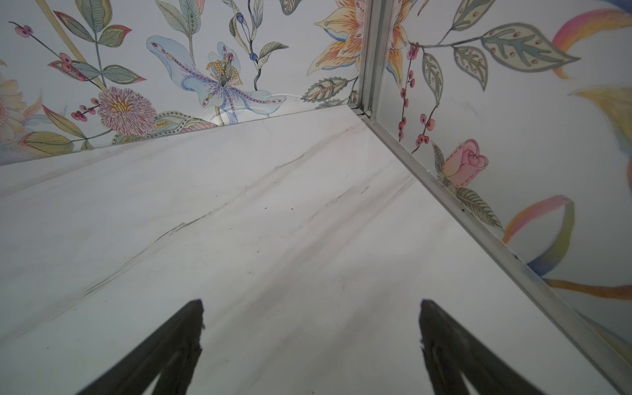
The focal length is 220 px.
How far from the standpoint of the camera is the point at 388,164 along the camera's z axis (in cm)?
31.4

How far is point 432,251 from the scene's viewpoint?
21.1 centimetres

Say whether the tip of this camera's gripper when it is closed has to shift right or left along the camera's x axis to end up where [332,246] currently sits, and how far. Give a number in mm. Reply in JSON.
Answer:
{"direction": "right", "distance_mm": 23}

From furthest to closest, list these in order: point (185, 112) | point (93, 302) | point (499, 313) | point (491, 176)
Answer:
1. point (185, 112)
2. point (491, 176)
3. point (93, 302)
4. point (499, 313)

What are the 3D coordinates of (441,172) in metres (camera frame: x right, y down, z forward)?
(0.202, -0.027, 0.339)

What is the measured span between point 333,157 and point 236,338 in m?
0.241

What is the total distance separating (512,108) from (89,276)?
0.454 meters

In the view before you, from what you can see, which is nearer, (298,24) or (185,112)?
(298,24)

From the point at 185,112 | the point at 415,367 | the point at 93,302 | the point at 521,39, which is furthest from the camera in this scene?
the point at 185,112

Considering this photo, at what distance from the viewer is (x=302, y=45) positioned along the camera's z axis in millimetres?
401

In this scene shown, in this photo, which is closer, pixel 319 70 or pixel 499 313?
pixel 499 313

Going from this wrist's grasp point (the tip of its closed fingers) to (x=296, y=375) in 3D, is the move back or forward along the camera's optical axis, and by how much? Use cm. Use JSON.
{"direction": "forward", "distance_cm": 5.5}

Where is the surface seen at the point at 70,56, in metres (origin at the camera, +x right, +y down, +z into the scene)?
(-0.362, -0.190, 0.334)

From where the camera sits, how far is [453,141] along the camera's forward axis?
31.5cm

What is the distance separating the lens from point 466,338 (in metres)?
0.071

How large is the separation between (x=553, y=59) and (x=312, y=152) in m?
0.264

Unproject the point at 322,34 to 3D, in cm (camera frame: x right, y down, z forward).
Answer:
(2.3, -26.3, 39.9)

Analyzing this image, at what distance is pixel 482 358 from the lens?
0.064 m

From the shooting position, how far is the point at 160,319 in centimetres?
17.9

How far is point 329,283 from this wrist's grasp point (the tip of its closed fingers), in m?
0.103

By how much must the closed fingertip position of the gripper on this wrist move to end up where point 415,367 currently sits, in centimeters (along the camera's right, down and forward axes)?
(7.1, 6.1, 5.4)

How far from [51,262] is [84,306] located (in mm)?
79

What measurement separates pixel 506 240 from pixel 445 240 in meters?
0.103

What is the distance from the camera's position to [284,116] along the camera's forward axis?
0.433m

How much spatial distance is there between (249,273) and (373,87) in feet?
1.336

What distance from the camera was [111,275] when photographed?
20.8 centimetres

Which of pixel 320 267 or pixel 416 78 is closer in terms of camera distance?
pixel 320 267
